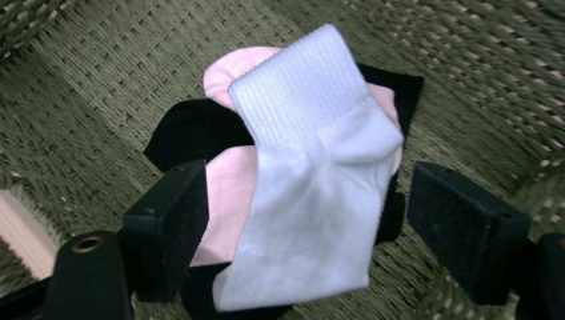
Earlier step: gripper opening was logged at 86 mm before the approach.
Let me know the depth of the white sock @ (313, 186). Answer in cm. Round it. Format: JSON

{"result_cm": 16}

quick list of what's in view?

white, pink and black socks, woven surface, black gripper jaws

How far would I have to move to get from the white sock @ (313, 186) to the black sock @ (185, 131) in a straight line? Answer in cm. Round it. Format: JSON

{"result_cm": 11}

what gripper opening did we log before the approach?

86 mm

Find the distance between the surface at (531, 32) and the surface at (148, 14). Answer in cm. Round it. Format: JSON

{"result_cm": 28}

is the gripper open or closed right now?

It's open, with the two black jaws spread apart.

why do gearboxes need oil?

Oil cuts friction and wear between the gear teeth and helps carry heat away.

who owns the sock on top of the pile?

Can't tell who owns it from a photo.

